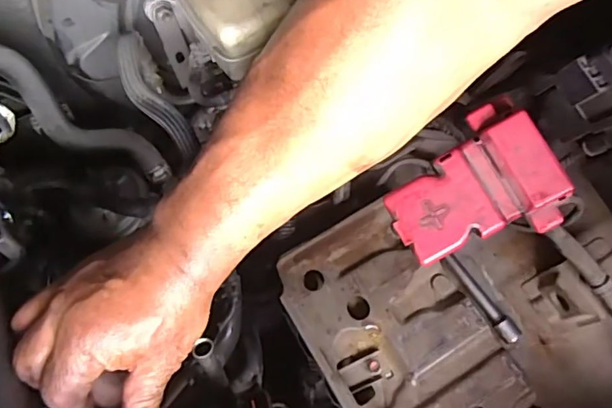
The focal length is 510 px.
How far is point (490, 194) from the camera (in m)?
0.291
